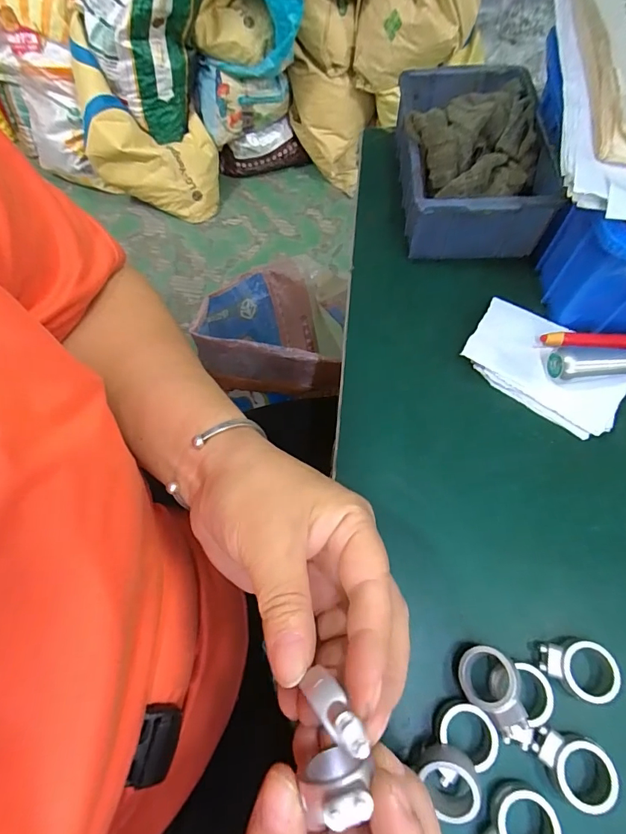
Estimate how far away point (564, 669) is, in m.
0.195
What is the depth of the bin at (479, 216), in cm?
30.2
